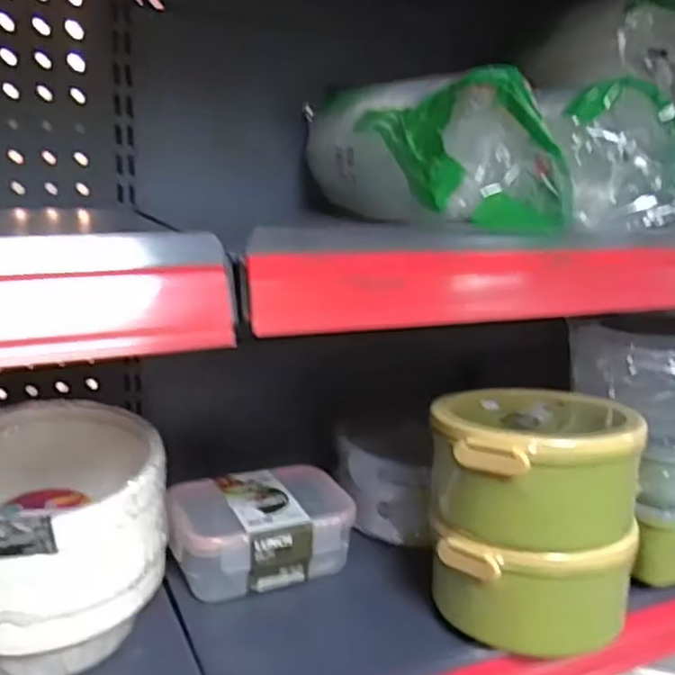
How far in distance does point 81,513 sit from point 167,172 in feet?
1.066

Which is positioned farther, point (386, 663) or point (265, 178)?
point (265, 178)

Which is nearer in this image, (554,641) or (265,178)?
(554,641)

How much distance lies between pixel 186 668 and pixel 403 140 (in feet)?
1.295

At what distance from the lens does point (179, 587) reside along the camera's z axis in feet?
1.878

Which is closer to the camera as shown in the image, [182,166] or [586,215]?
[586,215]

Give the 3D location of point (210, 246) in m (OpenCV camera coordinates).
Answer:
(-0.064, -0.046, 0.347)

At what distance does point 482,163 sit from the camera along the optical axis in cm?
48.0

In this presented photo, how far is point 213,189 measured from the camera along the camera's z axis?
0.634 metres

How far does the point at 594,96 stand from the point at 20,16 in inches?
17.16

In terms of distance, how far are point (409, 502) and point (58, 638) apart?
327 millimetres

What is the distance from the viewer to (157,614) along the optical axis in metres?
0.532

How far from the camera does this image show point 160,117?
60.6cm

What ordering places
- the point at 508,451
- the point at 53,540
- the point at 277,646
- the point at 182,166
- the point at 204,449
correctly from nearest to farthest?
the point at 53,540, the point at 508,451, the point at 277,646, the point at 182,166, the point at 204,449

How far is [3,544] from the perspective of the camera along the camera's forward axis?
1.289 ft

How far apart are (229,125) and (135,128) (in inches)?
3.38

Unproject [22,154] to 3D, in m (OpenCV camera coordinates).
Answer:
(-0.254, -0.148, 0.556)

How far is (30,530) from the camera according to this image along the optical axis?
1.297 feet

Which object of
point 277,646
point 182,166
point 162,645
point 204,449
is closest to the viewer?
point 162,645

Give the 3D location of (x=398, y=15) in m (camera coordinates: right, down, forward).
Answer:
(0.059, -0.314, 0.674)

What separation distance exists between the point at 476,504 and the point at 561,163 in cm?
24.9

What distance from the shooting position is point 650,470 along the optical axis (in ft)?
1.852

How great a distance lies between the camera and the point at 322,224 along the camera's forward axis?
65.2 cm
